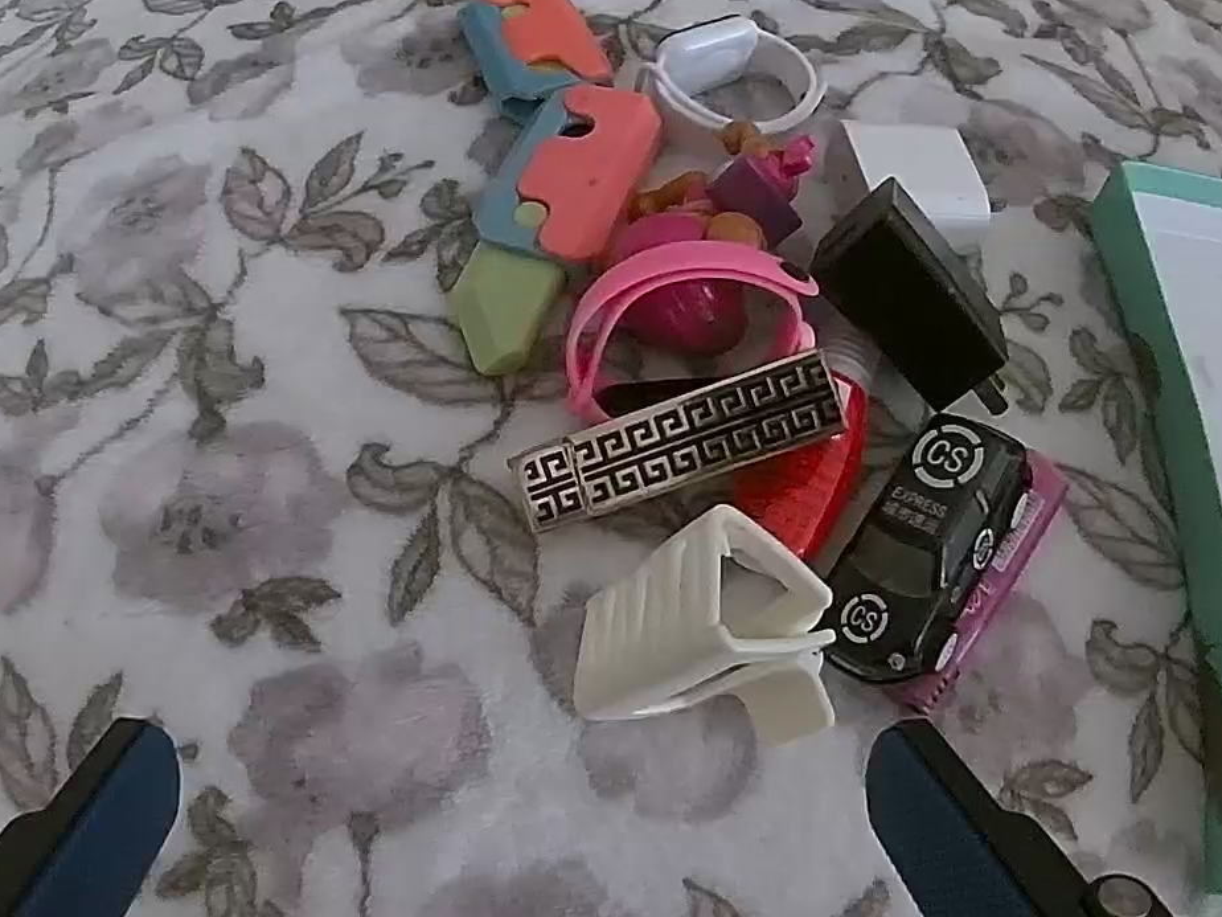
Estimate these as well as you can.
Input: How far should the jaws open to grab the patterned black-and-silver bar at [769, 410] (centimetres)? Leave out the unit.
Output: 2.0
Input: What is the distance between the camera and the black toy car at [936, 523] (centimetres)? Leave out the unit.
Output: 16.5
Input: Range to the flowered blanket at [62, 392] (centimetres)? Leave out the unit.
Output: 24.1
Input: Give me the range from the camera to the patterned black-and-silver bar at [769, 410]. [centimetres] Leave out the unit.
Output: 17.8
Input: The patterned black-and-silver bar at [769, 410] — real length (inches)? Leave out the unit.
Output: 3.1
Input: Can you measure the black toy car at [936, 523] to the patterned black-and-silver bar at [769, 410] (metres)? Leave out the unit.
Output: 0.047
